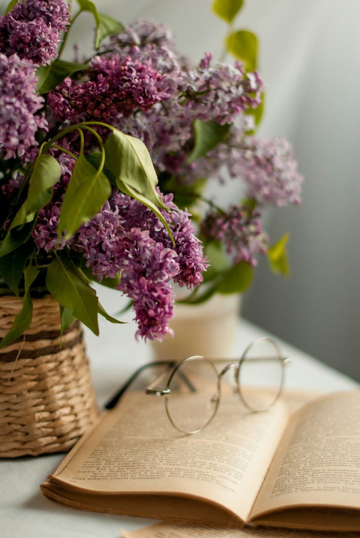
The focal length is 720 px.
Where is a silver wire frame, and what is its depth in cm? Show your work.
Location: (219, 378)
Opposite edges: (146, 393), (289, 359)
Size in the image = sqrt((289 - 146)**2 + (393 - 359)**2) = 147 px
Physical size ~ 11.5 cm
Distance from the camera = focal length * physical size / size in the image = 720 * 11.5 / 147 = 56.3 cm
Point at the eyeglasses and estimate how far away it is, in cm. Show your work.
Location: (206, 380)
Opposite edges: (147, 394), (288, 361)
Size in the image = sqrt((288 - 147)**2 + (394 - 361)**2) = 145 px
Physical size ~ 11.6 cm
Distance from the camera = focal length * physical size / size in the image = 720 * 11.6 / 145 = 57.6 cm
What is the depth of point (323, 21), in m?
0.839
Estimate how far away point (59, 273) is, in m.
0.435
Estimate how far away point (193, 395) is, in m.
0.578
